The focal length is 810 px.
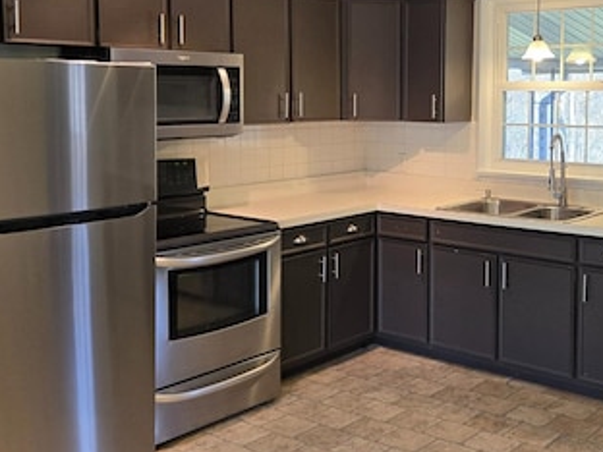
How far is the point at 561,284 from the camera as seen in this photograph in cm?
402

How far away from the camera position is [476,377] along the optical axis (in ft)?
14.5

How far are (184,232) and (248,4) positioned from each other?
4.50 ft

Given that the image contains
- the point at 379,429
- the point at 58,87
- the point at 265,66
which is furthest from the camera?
the point at 265,66

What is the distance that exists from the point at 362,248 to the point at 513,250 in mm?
931

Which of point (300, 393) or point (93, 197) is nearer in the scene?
point (93, 197)

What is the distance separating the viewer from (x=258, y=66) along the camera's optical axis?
450cm

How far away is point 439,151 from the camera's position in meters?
5.20

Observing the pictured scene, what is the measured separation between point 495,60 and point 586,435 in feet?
7.64

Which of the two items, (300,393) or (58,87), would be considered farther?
(300,393)

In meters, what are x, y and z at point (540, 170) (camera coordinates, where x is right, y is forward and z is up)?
(1.43, 4.74, 0.33)

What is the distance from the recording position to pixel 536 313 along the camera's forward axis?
13.6 feet

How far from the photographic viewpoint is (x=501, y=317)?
4301 millimetres

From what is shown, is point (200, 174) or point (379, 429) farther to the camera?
point (200, 174)

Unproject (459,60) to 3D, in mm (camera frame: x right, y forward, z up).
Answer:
(965, 4861, 1014)

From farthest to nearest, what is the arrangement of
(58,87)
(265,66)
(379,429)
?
(265,66)
(379,429)
(58,87)

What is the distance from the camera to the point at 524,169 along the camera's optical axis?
4.82 meters

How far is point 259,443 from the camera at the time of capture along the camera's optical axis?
3743 millimetres

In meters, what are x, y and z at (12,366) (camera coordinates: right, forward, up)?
(-0.98, 3.03, -0.48)

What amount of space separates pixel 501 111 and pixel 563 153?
1.86 feet

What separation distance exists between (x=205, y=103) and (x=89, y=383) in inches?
59.0

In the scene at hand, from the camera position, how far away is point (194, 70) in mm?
4033

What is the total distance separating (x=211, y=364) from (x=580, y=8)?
2.80m
